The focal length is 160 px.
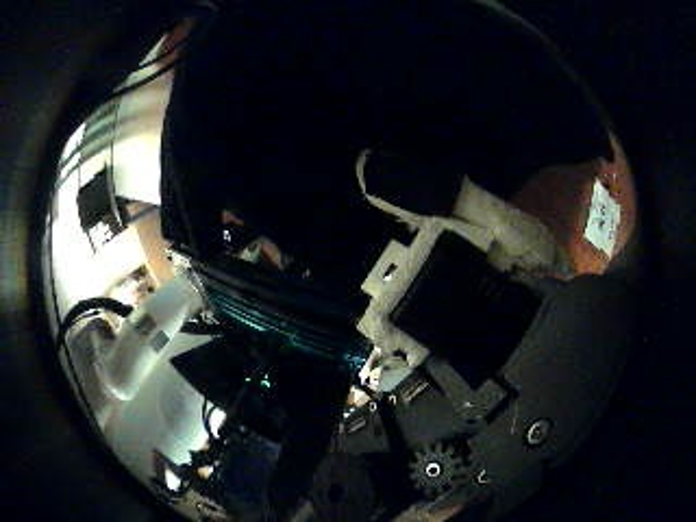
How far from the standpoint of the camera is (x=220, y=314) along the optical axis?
306 millimetres

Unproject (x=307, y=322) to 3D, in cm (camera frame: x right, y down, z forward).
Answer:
(-4.6, 8.8, 20.8)

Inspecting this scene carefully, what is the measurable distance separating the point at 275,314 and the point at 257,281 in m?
0.055

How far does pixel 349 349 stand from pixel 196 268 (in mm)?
294

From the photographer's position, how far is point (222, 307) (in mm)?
283

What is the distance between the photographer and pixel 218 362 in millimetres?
273

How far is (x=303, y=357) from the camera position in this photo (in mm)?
285

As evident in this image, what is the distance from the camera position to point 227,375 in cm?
25.0

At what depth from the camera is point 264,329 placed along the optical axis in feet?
0.879

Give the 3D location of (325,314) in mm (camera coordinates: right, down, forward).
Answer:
(-20, 68, 187)

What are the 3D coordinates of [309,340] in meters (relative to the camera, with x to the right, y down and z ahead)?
(-0.049, 0.129, 0.234)

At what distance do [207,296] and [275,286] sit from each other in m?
0.202

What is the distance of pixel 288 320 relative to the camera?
222mm

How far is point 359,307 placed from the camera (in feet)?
0.607

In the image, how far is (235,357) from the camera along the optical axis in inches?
12.09
